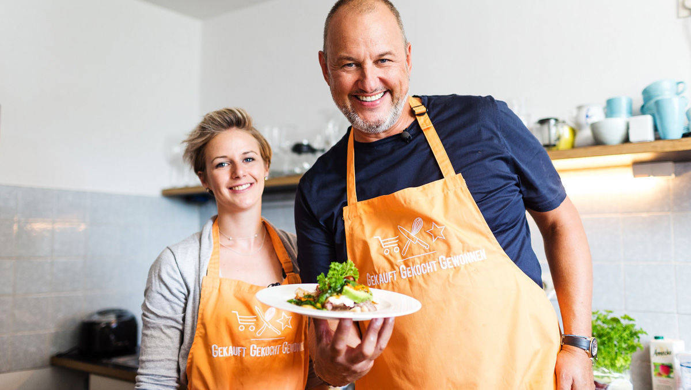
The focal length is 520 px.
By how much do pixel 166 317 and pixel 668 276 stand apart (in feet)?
6.07

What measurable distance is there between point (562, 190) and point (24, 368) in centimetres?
260

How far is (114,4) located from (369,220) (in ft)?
8.69

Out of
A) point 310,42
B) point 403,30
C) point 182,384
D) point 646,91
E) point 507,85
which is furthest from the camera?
point 310,42

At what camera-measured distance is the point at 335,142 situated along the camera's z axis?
2818 mm

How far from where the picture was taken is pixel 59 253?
271cm

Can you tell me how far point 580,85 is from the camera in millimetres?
2223

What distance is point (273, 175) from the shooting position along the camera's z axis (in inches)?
115

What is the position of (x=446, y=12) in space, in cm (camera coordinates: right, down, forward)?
(50, -91, 261)

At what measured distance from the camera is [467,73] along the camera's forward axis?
2.51m

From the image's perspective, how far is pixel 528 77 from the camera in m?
2.34

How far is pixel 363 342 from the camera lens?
97cm

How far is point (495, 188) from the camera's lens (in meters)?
1.16

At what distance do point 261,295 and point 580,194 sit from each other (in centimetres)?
173

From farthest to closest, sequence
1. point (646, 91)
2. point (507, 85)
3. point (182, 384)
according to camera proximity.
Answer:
point (507, 85) → point (646, 91) → point (182, 384)

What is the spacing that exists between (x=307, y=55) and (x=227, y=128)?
4.81 feet

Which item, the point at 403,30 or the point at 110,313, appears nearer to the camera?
the point at 403,30

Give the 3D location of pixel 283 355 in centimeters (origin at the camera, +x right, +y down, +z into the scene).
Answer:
(-19, 48, 158)

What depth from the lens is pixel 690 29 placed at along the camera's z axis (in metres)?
2.01

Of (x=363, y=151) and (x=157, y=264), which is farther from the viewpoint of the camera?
(x=157, y=264)

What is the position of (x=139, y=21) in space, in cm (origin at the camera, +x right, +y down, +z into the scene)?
(-128, -108, 325)

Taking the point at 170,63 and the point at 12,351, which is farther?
the point at 170,63

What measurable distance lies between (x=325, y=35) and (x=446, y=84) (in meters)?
1.41
